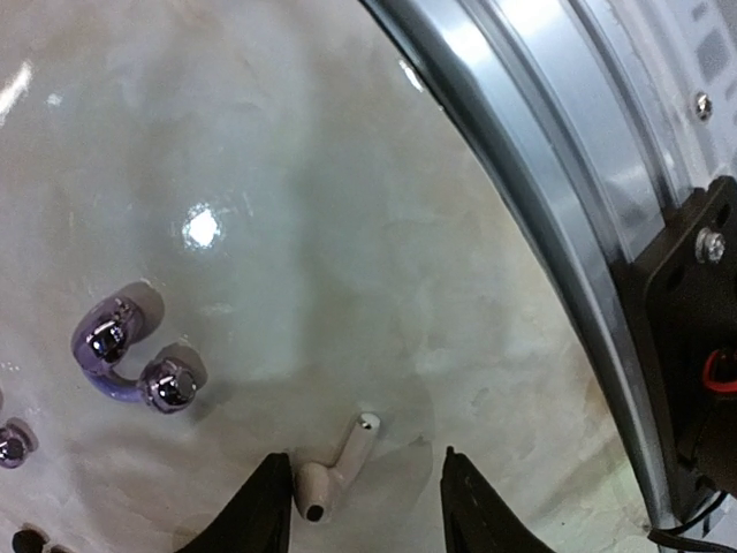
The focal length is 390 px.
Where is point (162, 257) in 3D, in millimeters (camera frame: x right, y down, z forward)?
(-44, -3, 78)

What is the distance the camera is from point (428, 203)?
86mm

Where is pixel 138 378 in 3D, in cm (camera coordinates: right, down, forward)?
(-5.6, 2.6, 8.3)

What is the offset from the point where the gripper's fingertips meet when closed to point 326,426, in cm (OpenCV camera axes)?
(-1.0, -1.3, 0.2)

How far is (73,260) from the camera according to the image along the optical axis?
7.4cm

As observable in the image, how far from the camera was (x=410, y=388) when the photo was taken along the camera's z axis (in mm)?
96

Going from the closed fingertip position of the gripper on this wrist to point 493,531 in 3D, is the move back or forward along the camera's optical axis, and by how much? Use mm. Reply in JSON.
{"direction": "back", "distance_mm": 35}

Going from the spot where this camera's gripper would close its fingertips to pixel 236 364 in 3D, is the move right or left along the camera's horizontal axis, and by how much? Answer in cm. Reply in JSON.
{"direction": "left", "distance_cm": 3.0}

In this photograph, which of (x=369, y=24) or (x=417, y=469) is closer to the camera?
(x=369, y=24)

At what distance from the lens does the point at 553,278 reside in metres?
0.098

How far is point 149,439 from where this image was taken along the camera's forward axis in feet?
0.285

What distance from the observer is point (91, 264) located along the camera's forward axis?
75 mm

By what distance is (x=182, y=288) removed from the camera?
3.17 inches

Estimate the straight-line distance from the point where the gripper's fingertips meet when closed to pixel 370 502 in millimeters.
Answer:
20

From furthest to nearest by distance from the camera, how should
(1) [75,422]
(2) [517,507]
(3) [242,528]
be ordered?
(2) [517,507]
(1) [75,422]
(3) [242,528]

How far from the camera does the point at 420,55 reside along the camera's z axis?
0.078m

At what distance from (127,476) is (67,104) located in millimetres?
100

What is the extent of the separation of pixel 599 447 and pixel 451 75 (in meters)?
0.134

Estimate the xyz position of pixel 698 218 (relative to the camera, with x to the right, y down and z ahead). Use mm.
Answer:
(109, -17, 95)

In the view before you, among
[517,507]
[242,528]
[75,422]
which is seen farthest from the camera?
[517,507]

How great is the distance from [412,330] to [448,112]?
5.1 cm

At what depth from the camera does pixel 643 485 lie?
135 mm

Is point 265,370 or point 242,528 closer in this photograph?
point 242,528

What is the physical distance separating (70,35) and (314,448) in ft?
0.394

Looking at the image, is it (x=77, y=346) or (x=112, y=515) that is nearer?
(x=77, y=346)

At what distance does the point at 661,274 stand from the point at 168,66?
5.58 inches

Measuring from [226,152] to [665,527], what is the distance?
273mm
